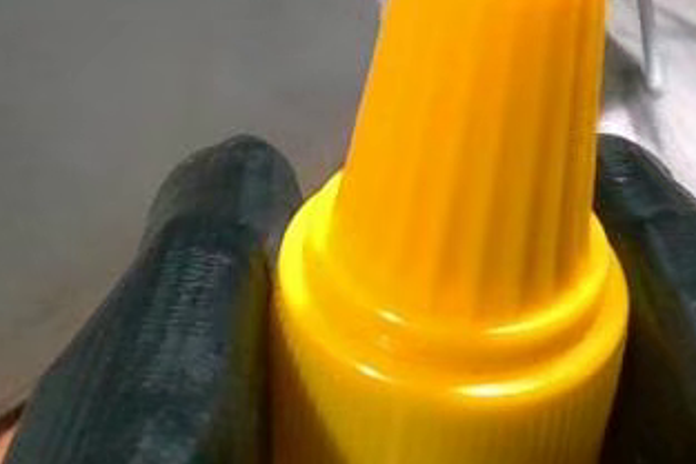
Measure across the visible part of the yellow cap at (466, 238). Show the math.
True span ≈ 2.6 cm
Edges: (290, 228), (608, 246)
Span in pixels = sqrt((608 - 290)^2 + (246 - 228)^2) = 319 px
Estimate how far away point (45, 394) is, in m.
0.06
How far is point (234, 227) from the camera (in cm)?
7.4
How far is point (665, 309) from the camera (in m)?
0.07
